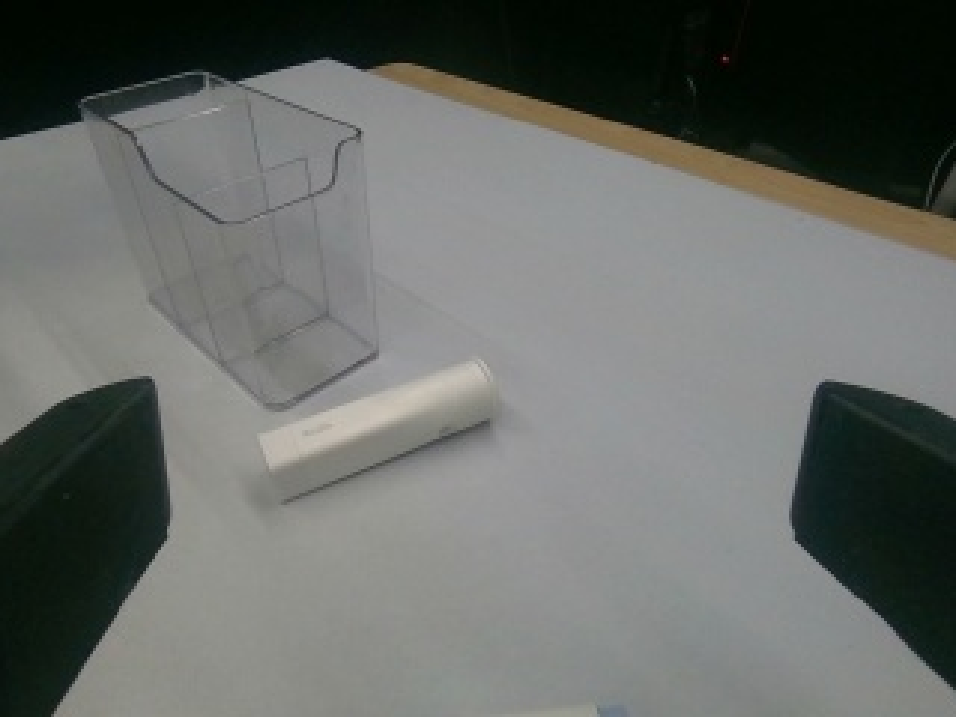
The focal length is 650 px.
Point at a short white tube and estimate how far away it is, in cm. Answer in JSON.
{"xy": [359, 434], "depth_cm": 23.2}
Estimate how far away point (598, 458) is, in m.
0.243
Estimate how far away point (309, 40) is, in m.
1.070
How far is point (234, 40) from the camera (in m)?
0.970
